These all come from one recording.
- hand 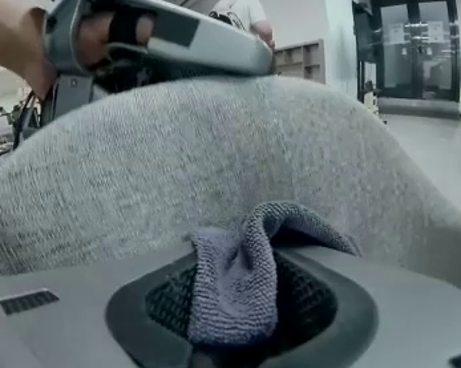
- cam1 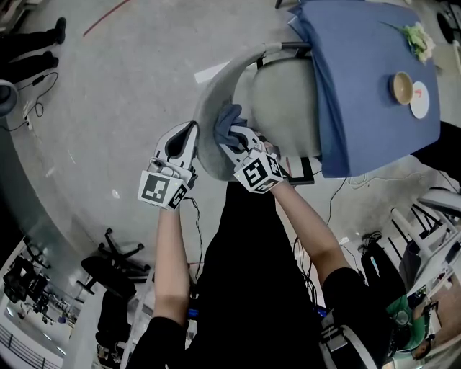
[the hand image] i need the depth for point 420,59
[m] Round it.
Approx. 2.7 m.

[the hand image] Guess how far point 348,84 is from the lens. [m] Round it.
Approx. 2.6 m.

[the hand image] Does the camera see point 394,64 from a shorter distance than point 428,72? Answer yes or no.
No.

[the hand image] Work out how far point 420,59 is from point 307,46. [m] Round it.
Approx. 3.2 m.

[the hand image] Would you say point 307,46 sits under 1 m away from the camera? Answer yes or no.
No.

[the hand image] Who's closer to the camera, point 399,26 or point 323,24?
Point 323,24.

